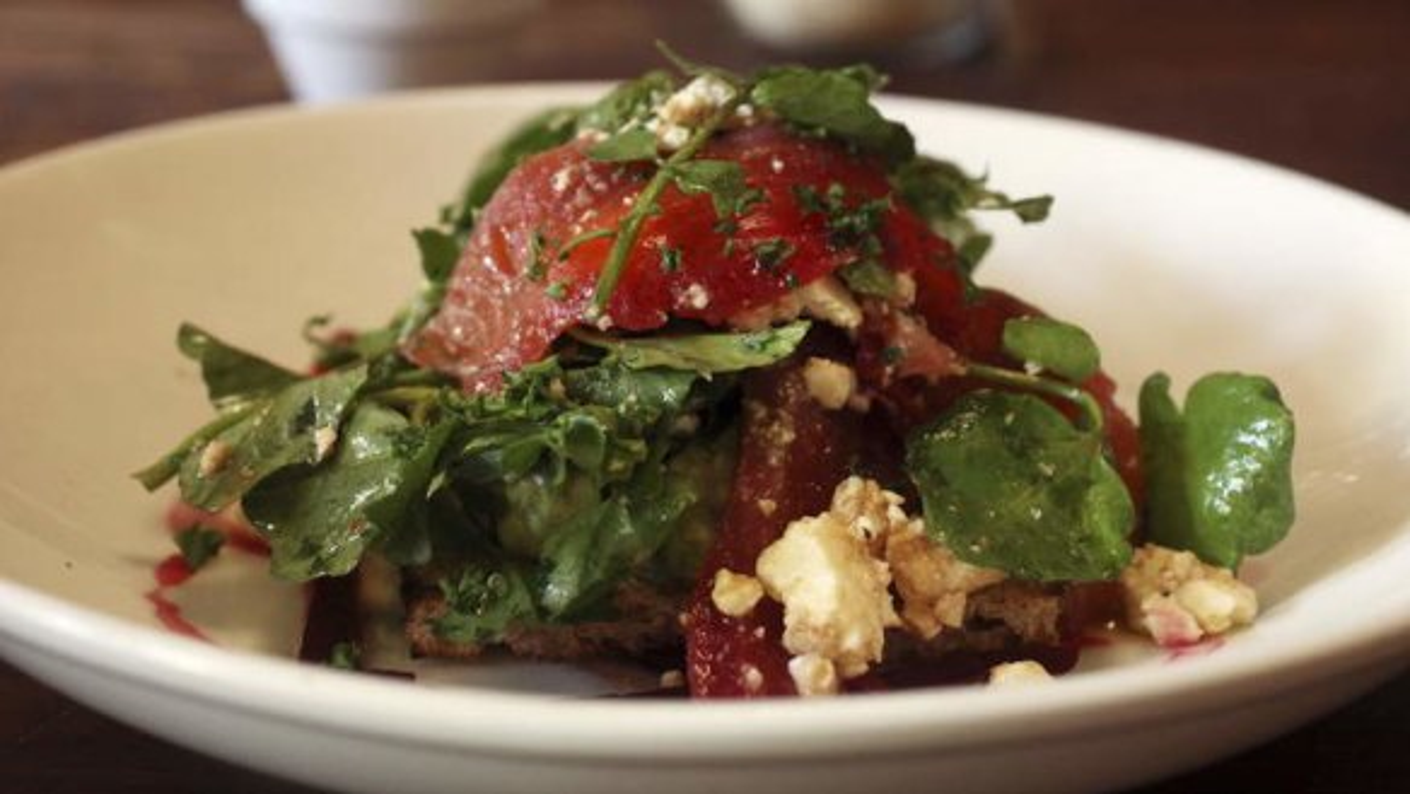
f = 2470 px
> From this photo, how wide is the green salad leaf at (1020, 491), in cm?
2.2 centimeters.
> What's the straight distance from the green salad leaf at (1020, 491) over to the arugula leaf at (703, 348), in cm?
4.6 centimeters.
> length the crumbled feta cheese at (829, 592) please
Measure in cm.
2.0 centimeters.
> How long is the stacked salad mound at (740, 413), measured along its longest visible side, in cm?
14.9 centimeters.
